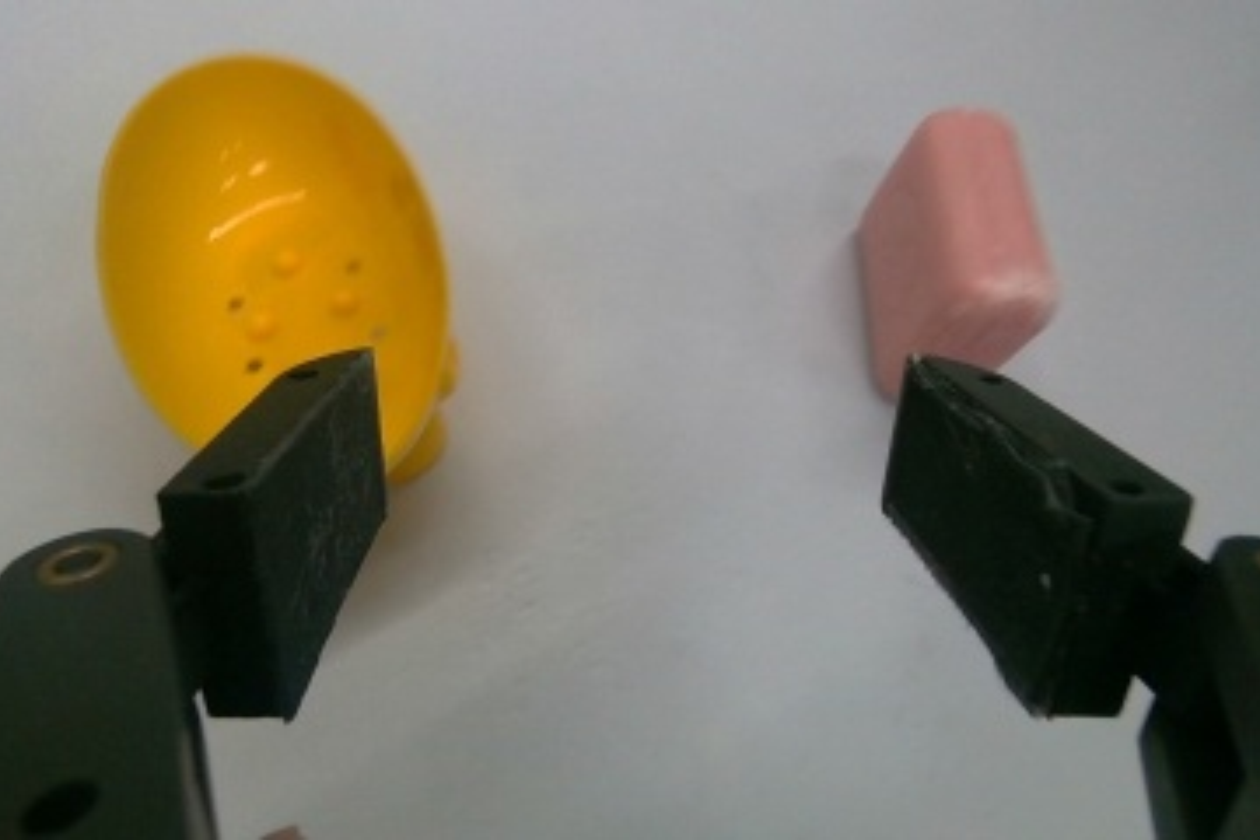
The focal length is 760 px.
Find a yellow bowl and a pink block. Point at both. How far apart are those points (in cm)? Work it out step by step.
Yellow bowl: at (271, 253), depth ≈ 20.4 cm
Pink block: at (957, 267), depth ≈ 19.8 cm
Gap across the image ≈ 18.2 cm
Depth gap = 20.4 - 19.8 = 0.6 cm
Distance = sqrt(gap across the image^2 + depth gap^2) = sqrt(18.2^2 + 0.6^2) = 18.2 cm
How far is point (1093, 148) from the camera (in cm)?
30.9
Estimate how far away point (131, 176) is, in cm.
17.9
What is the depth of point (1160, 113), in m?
0.325
